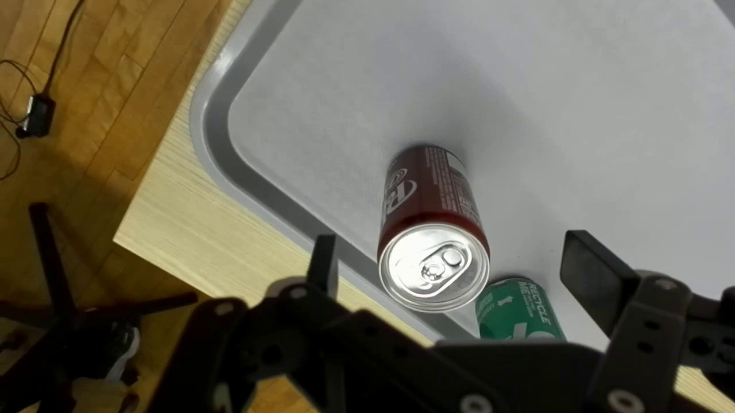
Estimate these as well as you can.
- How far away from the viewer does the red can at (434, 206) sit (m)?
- roughly 0.206 metres
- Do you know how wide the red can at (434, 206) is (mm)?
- roughly 51 millimetres
